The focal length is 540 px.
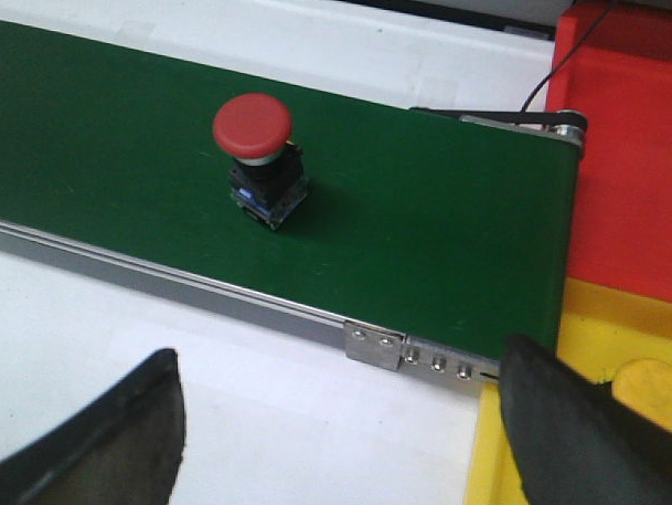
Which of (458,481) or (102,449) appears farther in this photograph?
(458,481)

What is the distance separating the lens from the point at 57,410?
348 mm

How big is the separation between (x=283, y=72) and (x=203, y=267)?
224 millimetres

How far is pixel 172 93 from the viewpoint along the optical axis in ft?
1.195

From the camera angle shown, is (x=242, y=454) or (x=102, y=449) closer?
(x=102, y=449)

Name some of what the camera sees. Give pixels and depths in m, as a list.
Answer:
- red tray [638, 149]: 0.416 m
- yellow button cap [649, 387]: 0.269 m
- yellow tray [484, 461]: 0.302 m

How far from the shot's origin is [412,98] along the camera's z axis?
0.445 m

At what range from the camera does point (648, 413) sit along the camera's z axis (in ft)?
0.866

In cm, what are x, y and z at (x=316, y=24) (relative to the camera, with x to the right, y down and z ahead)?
(-1.8, -20.4, 48.4)

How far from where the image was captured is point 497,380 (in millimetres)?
298

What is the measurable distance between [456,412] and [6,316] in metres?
0.307

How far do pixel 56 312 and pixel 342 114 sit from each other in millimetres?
236

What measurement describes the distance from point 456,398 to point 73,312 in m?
0.261

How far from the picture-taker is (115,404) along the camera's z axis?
3.50 inches

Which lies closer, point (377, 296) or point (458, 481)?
point (377, 296)

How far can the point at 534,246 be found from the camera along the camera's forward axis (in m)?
0.309

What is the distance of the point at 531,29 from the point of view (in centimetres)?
47.6

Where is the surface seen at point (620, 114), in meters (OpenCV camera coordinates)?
(0.226, -0.109, 0.431)
